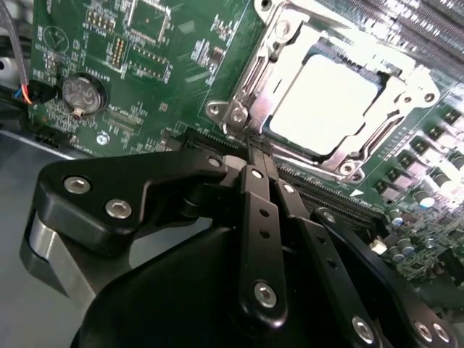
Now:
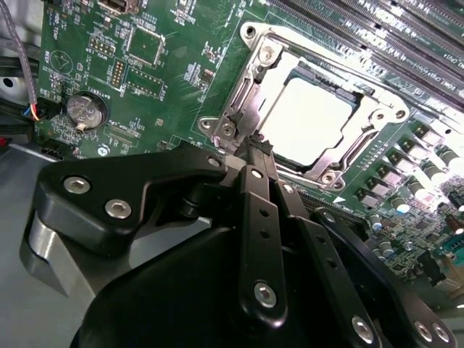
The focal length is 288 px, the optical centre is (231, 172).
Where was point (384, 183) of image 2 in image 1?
[407, 174]
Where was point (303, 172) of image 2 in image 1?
[320, 162]
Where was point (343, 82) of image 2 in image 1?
[368, 60]
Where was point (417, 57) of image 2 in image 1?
[453, 31]
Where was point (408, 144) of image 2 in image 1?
[436, 131]
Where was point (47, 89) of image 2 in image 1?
[41, 70]
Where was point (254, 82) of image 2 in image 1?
[269, 60]
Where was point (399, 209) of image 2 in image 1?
[422, 203]
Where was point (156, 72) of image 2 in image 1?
[161, 51]
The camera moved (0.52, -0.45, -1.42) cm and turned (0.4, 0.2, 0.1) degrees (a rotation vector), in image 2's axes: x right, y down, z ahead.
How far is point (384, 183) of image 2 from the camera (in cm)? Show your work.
Same point in image 1: (407, 174)
Lens distortion: small
With the camera's turn undone = (407, 174) rotated by (-0.4, -0.2, -0.1) degrees = (406, 176)
Disparity in x = 406 − 384 = 22 px
Pixels from centre = 406 − 231 = 175 px
Depth = (focal length × move right − pixels from centre × move ahead) ÷ disparity = (288 × 0.52 − 175 × (-1.42)) ÷ 22 = (149.76 − (-248.5)) ÷ 22 = 398.26 ÷ 22 = 18.1 cm
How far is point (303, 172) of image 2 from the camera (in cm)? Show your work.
Same point in image 1: (320, 162)
Lens distortion: small
With the camera's turn undone = (320, 162) rotated by (-0.4, -0.2, -0.1) degrees = (319, 164)
Disparity in x = 319 − 303 = 16 px
Pixels from centre = 319 − 231 = 88 px
Depth = (focal length × move right − pixels from centre × move ahead) ÷ disparity = (288 × 0.52 − 88 × (-1.42)) ÷ 16 = (149.76 − (-124.96)) ÷ 16 = 274.72 ÷ 16 = 17.2 cm
